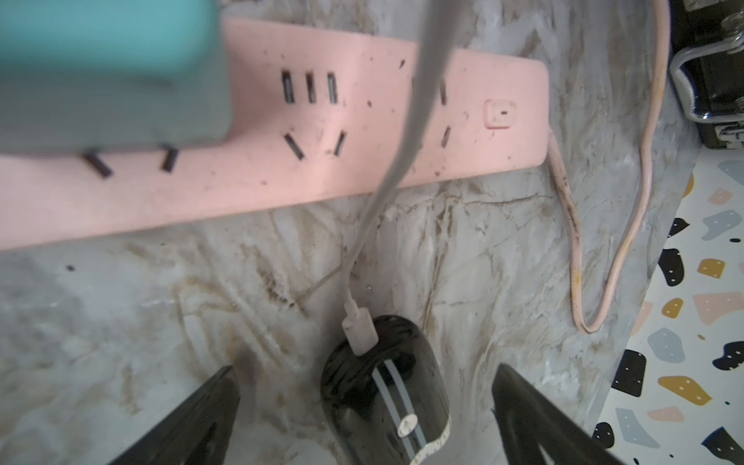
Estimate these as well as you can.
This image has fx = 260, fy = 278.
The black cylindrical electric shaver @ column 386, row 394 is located 16 millimetres from the end effector's fingertips.
